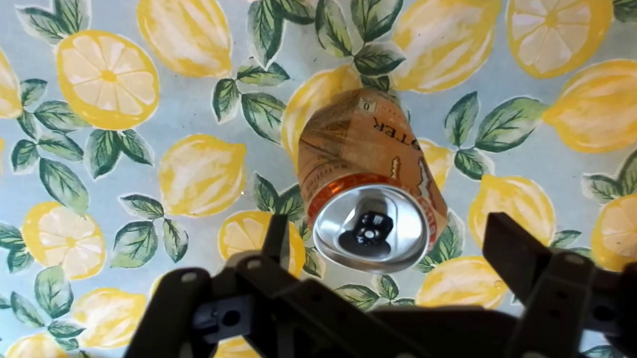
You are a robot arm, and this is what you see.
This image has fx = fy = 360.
the lid near (370, 232) breadth - 0.050 m
